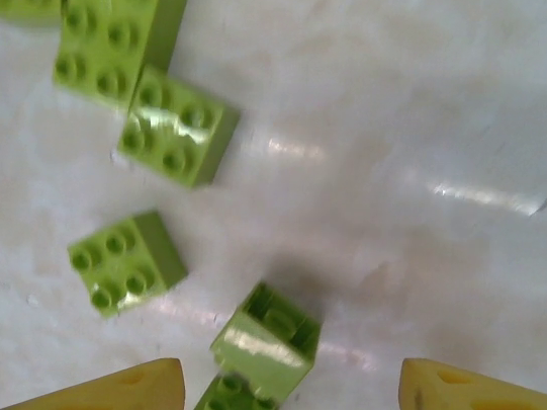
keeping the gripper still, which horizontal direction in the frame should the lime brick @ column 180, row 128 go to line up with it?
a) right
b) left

a) right

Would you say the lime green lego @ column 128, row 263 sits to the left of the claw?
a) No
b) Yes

b) Yes

